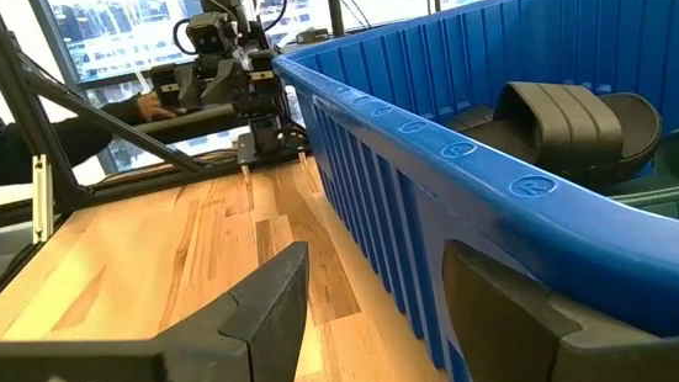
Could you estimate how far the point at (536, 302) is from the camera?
6.9 cm

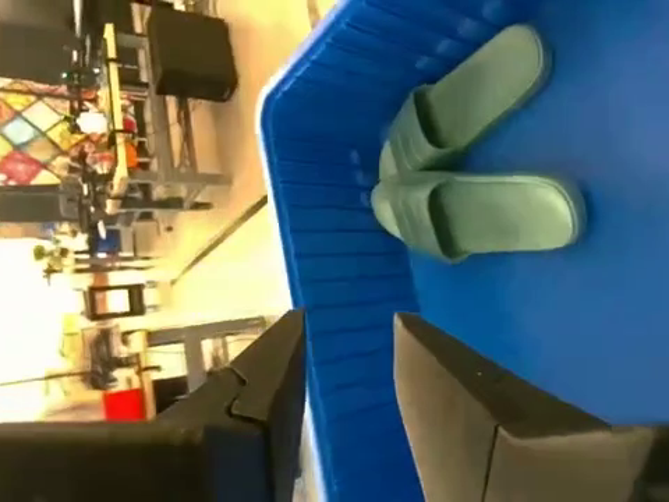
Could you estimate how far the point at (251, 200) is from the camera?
320.7 cm

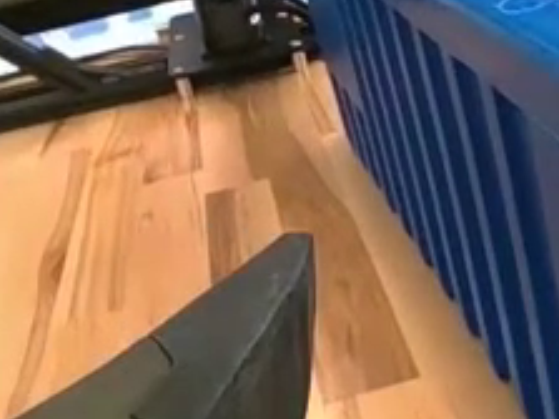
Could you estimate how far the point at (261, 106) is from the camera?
67.3 cm

